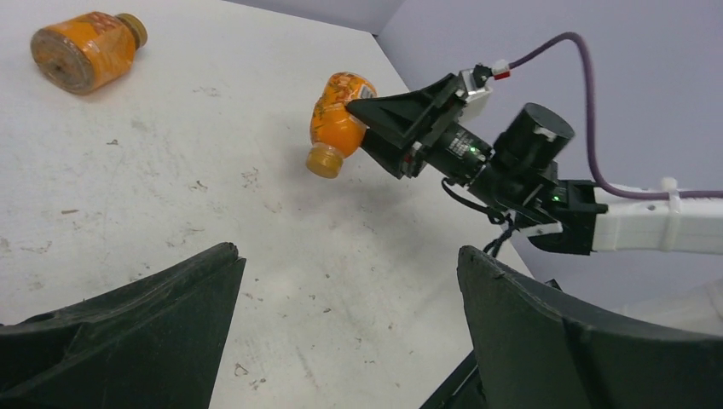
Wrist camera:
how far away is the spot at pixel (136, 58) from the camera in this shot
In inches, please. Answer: Roughly 18.1 in
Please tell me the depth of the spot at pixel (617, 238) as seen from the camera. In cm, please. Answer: Roughly 36.7 cm
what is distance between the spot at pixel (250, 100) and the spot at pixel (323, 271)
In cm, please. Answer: Roughly 27.7 cm
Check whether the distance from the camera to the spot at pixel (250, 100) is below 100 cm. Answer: Yes
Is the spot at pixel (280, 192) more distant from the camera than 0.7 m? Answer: No
